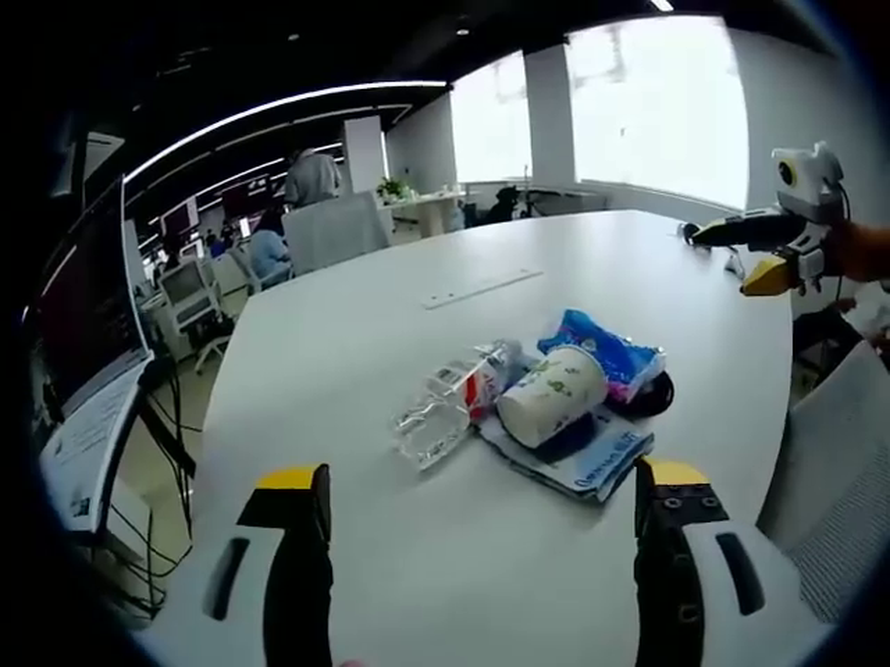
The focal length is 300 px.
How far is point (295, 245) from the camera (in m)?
1.022
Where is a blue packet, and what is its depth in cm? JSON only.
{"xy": [629, 364], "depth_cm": 28.4}
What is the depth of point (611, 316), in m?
0.461
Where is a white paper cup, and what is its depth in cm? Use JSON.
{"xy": [566, 382], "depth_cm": 23.5}
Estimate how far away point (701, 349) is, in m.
0.356
